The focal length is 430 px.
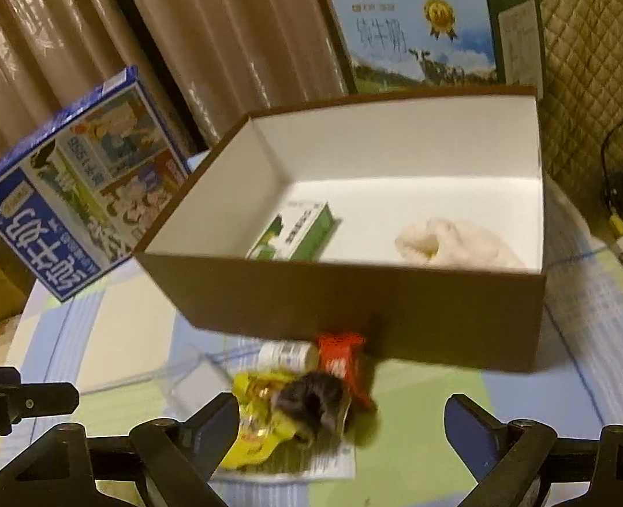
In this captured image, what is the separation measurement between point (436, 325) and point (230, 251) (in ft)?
0.944

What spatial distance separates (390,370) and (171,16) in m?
1.491

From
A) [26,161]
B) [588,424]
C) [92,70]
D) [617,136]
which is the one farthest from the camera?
[92,70]

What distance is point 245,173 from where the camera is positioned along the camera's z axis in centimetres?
52.3

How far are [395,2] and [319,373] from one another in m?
0.467

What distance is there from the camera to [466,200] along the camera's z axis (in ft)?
1.465

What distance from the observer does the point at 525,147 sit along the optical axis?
409mm

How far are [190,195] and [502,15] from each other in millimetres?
405

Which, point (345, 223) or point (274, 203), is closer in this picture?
point (345, 223)

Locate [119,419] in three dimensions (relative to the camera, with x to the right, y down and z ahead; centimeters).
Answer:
(-20.5, 16.8, 39.8)

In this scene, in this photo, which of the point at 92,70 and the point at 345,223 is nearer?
the point at 345,223

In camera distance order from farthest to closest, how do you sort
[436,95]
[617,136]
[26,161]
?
[617,136] > [26,161] > [436,95]

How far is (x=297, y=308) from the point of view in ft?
1.097

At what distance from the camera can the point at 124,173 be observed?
526 millimetres

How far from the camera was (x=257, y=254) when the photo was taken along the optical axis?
44.9cm

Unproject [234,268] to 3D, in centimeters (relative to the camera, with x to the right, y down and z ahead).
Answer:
(-5.8, 1.1, 32.2)

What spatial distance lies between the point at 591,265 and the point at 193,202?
40.2cm

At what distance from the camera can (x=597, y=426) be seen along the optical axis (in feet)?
0.783

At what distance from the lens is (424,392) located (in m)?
0.315

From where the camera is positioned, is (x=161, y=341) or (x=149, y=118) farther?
(x=149, y=118)

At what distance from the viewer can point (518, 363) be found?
0.283 metres

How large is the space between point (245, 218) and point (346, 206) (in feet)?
0.406

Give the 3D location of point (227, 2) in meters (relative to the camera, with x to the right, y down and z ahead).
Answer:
(-0.300, -0.873, 1.298)
